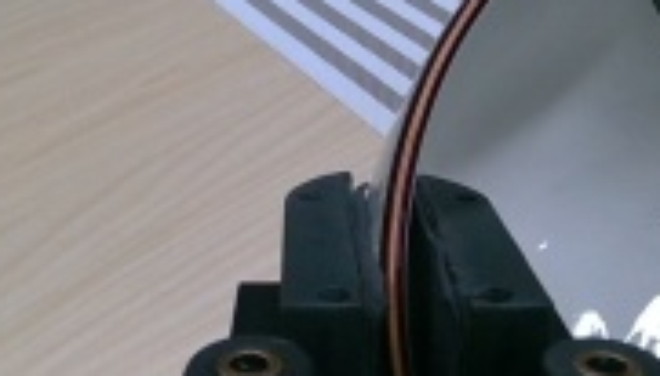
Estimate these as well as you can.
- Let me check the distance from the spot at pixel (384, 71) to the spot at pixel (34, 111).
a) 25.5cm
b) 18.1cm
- b
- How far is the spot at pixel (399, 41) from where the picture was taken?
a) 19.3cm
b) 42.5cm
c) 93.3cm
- b
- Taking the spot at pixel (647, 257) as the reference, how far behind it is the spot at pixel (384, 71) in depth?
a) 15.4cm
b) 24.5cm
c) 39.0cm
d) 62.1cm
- b
